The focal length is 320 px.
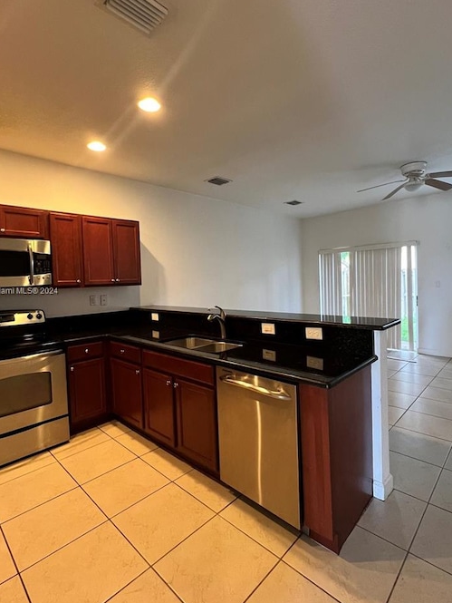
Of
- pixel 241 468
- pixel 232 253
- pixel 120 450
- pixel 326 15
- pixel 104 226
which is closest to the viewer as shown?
pixel 326 15

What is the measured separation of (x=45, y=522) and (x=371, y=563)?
1.85 m

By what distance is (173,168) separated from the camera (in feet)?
11.9

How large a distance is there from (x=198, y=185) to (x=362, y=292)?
3.75 meters

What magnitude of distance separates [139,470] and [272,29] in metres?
2.95

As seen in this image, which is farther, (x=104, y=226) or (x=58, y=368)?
(x=104, y=226)

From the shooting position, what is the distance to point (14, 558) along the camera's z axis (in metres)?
1.74

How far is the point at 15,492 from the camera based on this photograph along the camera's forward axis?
2.26 meters

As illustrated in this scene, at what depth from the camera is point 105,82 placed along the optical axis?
2.00 metres

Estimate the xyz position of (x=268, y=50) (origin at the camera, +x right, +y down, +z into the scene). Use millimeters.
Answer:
(241, -1416, 1735)

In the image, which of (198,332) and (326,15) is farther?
(198,332)

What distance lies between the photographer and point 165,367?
99.3 inches

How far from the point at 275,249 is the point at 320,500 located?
5071mm

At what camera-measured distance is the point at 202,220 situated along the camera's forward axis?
192 inches

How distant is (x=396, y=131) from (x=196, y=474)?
3368mm

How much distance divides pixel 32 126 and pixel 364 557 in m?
3.68

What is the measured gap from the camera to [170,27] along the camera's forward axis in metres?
1.56

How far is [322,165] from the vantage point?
368 centimetres

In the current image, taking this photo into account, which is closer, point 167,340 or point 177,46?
point 177,46

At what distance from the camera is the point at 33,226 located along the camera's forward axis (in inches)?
115

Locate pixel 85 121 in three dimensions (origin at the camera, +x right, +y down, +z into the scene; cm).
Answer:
(-112, -144, 249)

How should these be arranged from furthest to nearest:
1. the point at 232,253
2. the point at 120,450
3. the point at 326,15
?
the point at 232,253 → the point at 120,450 → the point at 326,15

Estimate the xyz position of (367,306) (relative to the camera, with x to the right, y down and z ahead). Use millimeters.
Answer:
(2702, 75, 6016)
